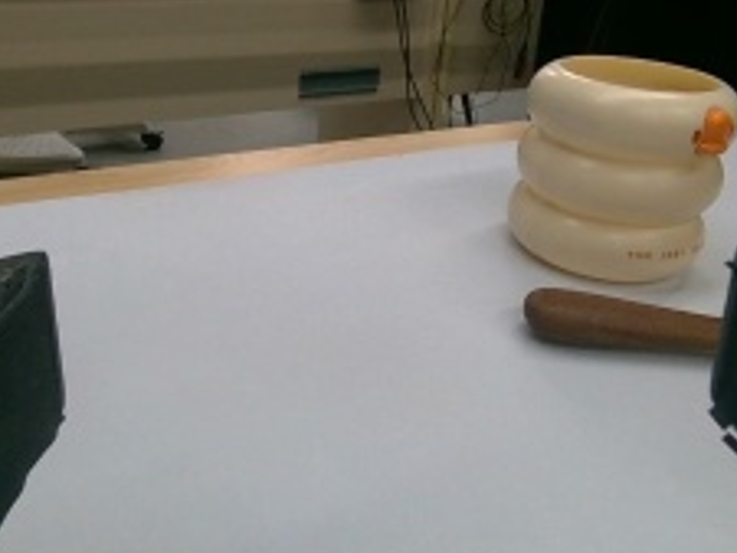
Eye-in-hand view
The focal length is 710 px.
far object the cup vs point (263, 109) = point (263, 109)
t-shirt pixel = T-shirt not visible.
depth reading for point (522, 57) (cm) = 185.1
